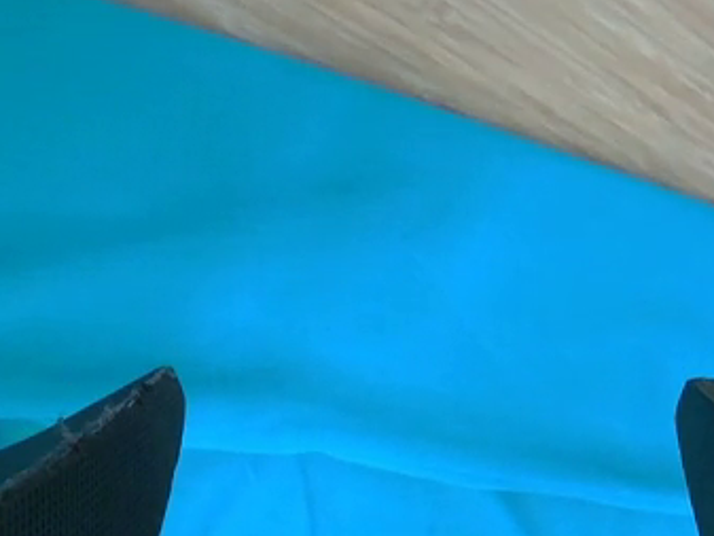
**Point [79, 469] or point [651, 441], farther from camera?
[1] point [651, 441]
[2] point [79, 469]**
1

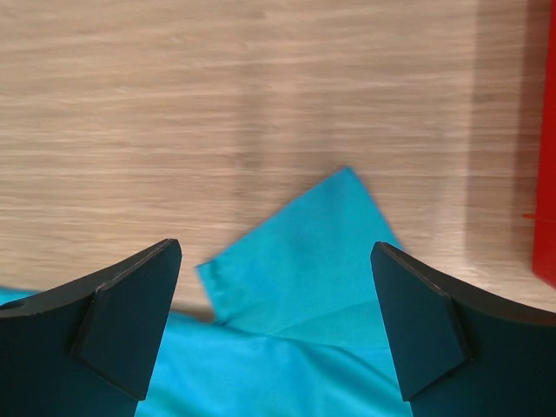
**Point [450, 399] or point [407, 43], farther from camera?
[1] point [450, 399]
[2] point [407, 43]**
2

